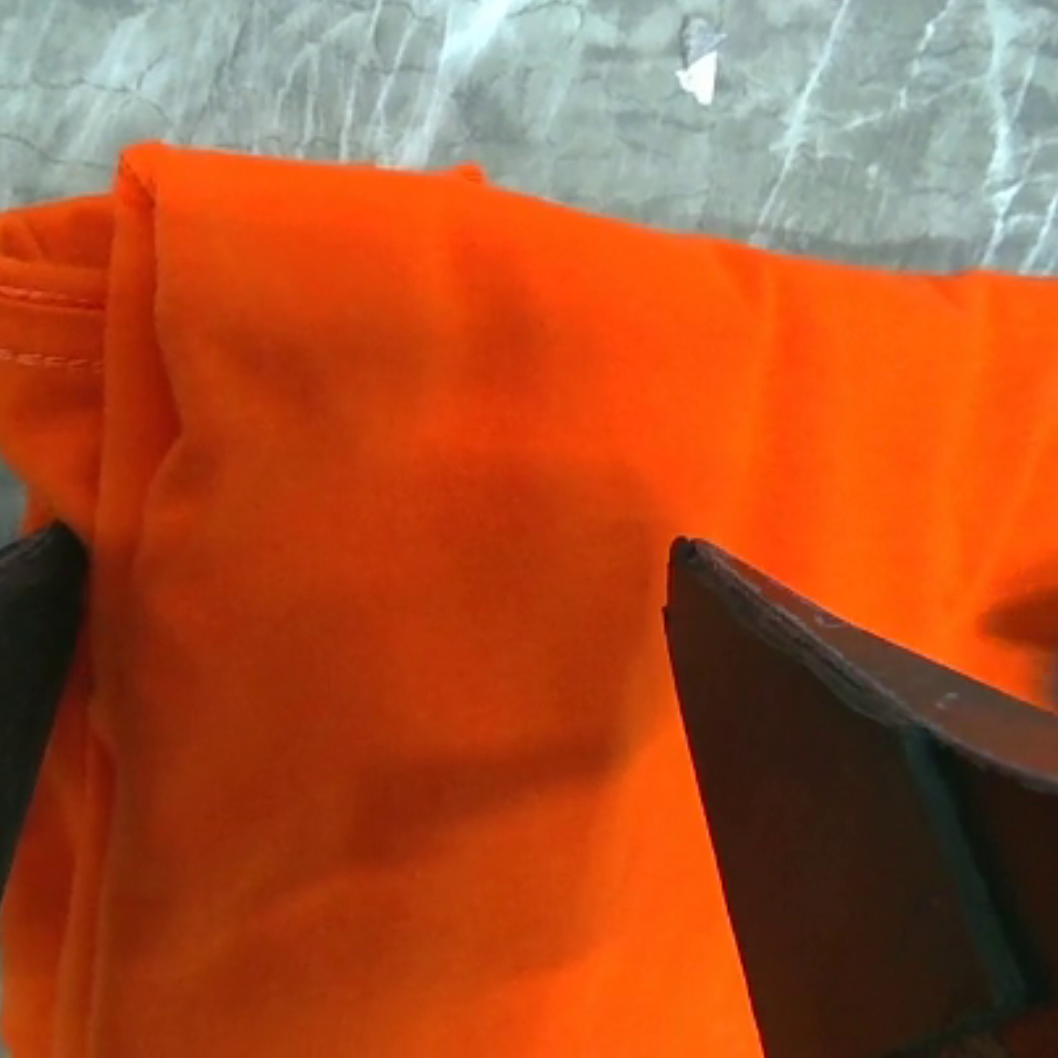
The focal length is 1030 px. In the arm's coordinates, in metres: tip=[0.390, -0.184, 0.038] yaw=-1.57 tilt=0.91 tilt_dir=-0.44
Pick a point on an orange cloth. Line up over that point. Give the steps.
Orange cloth: at (379, 434)
Where the gripper would land: (367, 556)
Gap right in the picture ≈ -0.002 m
Gap up in the picture ≈ 0.018 m
Picture right, in the arm's axes = (cos(yaw), sin(yaw)) = (cos(-1.57), sin(-1.57)) = (0.001, -1.000)
Picture up, in the arm's axes = (-sin(yaw), cos(yaw)) = (1.000, 0.001)
Move = gap right × picture right + gap up × picture up = -0.002 × (0.001, -1.000) + 0.018 × (1.000, 0.001) = (0.018, 0.002) m
Target = tip + move = (0.390, -0.184) + (0.018, 0.002) = (0.408, -0.182) m
Distance to move = √(0.018² + 0.002²) = 0.018 m
Lined up before the move (within 0.02 m)? 0.018 < 0.02, so yes
